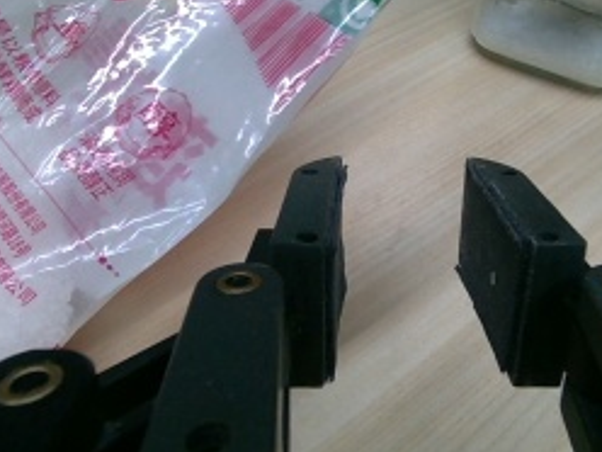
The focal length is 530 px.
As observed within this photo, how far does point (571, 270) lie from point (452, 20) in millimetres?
194

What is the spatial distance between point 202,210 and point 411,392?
0.07m

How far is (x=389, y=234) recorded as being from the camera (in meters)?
0.17

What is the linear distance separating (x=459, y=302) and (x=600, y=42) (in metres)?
0.12

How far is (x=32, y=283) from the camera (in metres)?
0.12

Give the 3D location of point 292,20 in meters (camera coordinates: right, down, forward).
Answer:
(-0.002, -0.052, 0.132)

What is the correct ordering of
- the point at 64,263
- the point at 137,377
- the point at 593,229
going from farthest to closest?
the point at 593,229 → the point at 64,263 → the point at 137,377

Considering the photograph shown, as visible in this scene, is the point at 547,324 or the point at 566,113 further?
the point at 566,113

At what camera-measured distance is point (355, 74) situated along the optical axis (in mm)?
217

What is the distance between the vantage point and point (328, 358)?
0.281 feet

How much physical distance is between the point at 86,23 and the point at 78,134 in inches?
1.43

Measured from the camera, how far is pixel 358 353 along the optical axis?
151 mm

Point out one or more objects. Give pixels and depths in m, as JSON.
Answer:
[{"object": "bag", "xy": [37, 156], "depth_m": 0.136}]

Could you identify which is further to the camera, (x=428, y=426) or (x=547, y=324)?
(x=428, y=426)

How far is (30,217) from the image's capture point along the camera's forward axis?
0.13m

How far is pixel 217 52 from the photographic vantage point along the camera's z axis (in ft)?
0.45

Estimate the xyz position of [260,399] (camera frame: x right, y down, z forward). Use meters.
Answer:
(-0.004, 0.018, 0.056)

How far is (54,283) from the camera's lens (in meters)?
0.12
